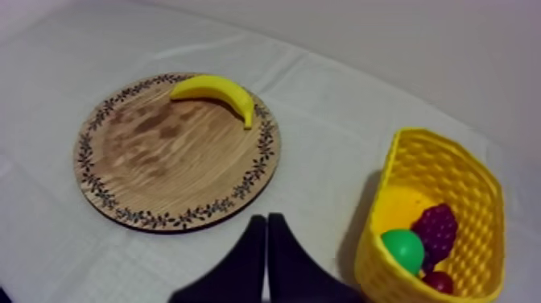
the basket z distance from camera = 37.4 cm
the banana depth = 47.2 cm
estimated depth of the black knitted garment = not in frame
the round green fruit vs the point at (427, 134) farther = the point at (427, 134)
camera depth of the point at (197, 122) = 46.0 cm
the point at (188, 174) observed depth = 39.6 cm
